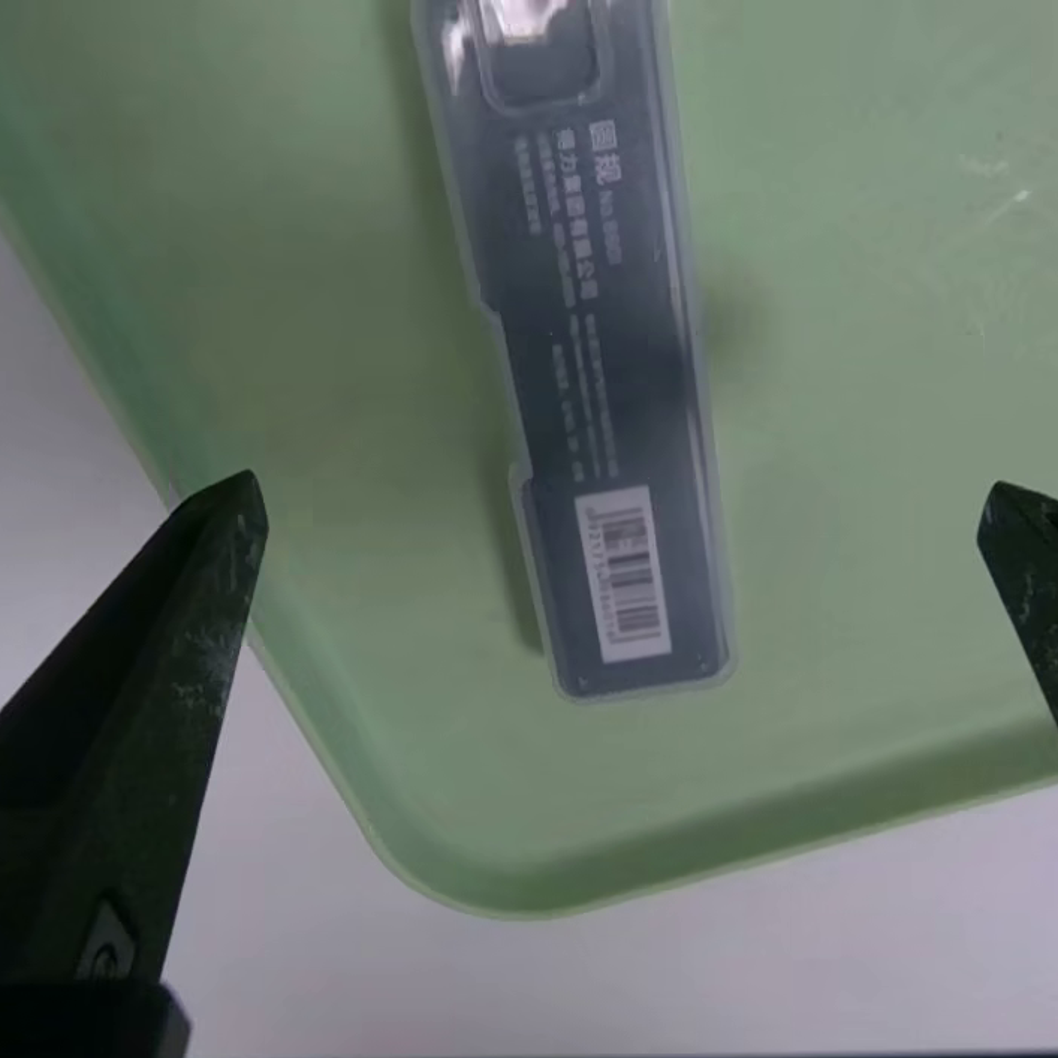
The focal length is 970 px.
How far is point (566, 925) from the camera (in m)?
0.233
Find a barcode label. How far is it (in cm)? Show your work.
Position in the image: (615, 514)
Endpoints: (588, 581), (659, 569)
Span in pixels = √((659 − 588)² + (581 − 569)²) = 72 px
Physical span ≈ 1.3 cm
Distance from the camera = focal length × physical span / span in pixels = 970 × 1.3 / 72 = 17.5 cm
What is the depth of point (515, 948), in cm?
23.7
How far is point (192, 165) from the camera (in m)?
0.159
